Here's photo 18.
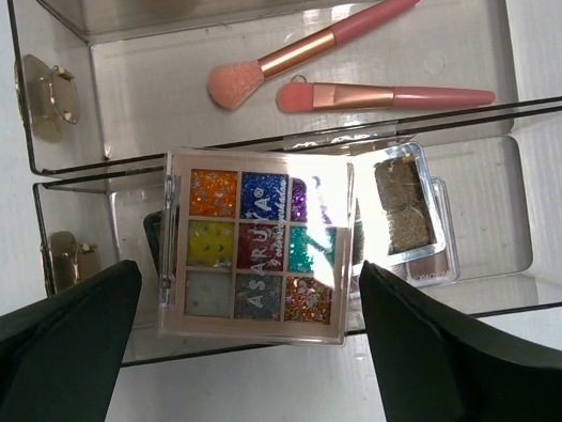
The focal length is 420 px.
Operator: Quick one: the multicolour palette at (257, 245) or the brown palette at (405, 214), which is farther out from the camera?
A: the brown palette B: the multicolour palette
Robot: A
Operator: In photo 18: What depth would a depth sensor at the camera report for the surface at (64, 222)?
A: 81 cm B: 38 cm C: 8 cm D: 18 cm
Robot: D
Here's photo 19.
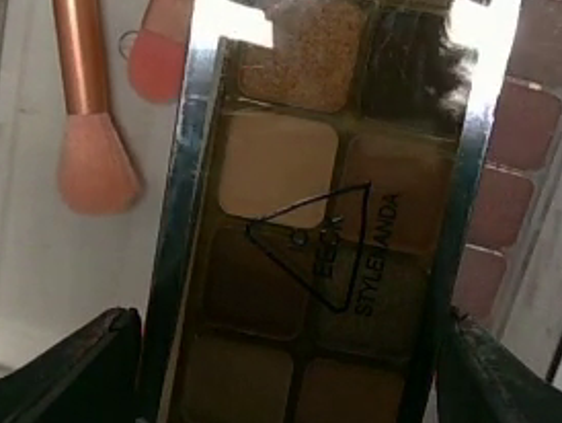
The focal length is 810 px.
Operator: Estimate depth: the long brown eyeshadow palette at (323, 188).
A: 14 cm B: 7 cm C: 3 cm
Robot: A
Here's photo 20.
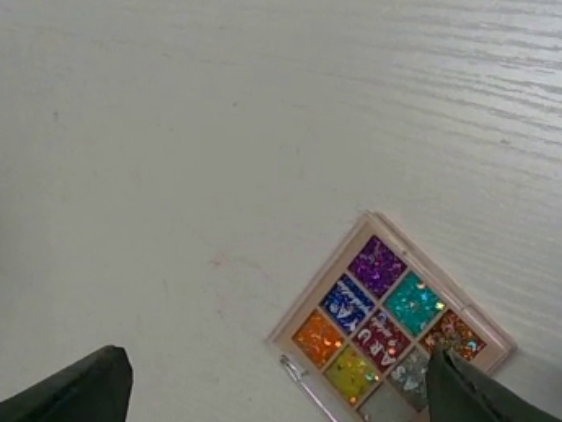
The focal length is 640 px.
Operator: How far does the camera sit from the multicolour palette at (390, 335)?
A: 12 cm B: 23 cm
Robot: B
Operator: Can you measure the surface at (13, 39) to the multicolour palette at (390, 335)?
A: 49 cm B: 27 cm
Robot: B
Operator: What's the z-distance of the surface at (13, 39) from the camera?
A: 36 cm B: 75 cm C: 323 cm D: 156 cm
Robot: A
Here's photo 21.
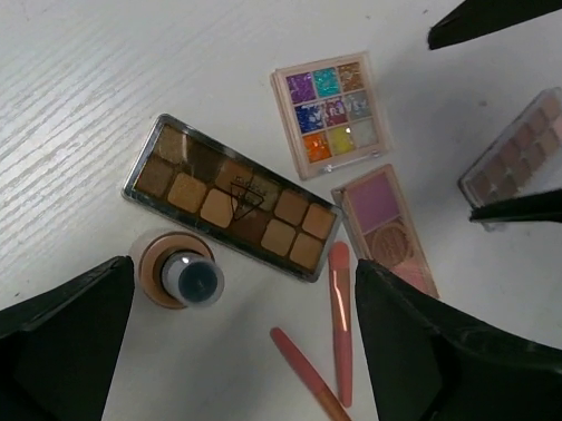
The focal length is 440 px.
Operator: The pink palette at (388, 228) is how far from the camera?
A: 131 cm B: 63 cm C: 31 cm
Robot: C
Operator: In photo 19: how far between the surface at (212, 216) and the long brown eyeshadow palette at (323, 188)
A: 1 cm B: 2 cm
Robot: B
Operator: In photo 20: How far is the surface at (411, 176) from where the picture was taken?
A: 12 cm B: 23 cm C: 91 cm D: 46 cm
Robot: B
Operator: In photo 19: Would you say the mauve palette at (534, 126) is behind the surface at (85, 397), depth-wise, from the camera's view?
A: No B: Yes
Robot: B
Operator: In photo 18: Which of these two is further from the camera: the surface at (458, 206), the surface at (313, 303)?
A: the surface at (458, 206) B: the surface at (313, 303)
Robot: A
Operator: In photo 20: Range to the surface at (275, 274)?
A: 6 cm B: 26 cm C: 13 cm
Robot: B
